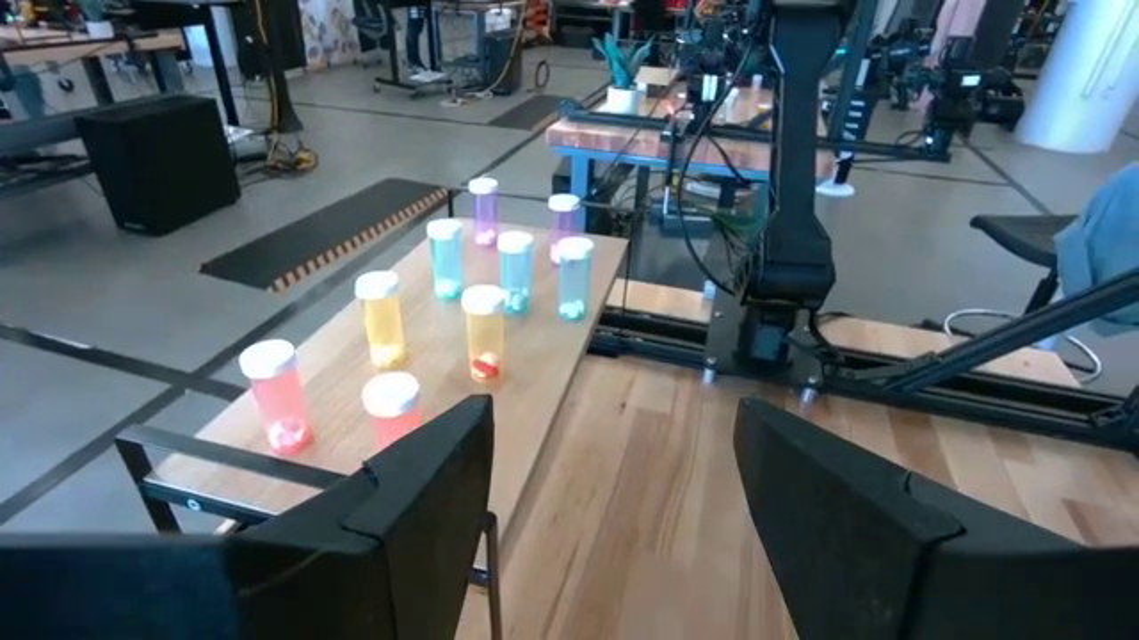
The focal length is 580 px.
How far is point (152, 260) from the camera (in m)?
2.711
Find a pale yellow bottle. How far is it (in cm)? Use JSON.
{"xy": [378, 285], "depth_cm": 38.0}
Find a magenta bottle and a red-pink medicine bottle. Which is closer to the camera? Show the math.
Magenta bottle: at (484, 185), depth ≈ 55.1 cm
Red-pink medicine bottle: at (267, 361), depth ≈ 29.9 cm
Depths: 29.9 < 55.1
Answer: red-pink medicine bottle
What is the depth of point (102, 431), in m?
1.722
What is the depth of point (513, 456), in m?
0.328
